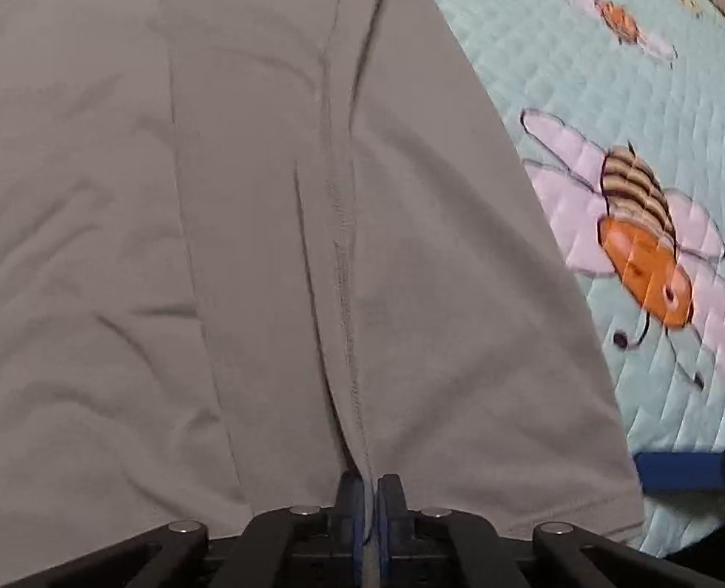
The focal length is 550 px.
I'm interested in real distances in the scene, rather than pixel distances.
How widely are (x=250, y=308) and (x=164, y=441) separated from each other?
0.05 meters

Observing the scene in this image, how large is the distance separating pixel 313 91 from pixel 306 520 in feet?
0.64

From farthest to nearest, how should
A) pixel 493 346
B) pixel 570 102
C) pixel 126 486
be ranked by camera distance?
1. pixel 570 102
2. pixel 493 346
3. pixel 126 486

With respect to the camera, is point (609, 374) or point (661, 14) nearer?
point (609, 374)

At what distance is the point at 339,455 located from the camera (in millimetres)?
163

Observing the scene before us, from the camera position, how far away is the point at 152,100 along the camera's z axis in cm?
20.8

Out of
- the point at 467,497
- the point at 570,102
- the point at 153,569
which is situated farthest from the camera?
the point at 570,102

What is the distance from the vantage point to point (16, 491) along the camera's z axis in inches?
5.01

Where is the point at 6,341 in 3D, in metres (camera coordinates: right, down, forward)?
(-0.110, 0.012, 0.146)

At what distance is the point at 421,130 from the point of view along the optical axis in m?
0.24

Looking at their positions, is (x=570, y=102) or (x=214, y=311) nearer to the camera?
(x=214, y=311)

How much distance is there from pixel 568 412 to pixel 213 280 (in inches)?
5.31

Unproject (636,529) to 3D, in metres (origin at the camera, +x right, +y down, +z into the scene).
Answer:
(0.105, 0.087, 0.179)

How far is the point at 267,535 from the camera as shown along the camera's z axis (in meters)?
0.09

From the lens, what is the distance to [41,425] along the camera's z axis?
0.455 ft

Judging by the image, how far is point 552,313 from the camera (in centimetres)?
21.2

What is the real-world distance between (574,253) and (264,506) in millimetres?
177

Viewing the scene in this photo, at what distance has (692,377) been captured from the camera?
233 millimetres

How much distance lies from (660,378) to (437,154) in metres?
0.14

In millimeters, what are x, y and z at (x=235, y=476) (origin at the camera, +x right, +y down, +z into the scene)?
(-36, 51, 149)

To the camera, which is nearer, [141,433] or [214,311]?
[141,433]

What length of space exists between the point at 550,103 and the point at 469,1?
11.0 cm

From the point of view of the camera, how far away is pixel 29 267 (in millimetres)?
160
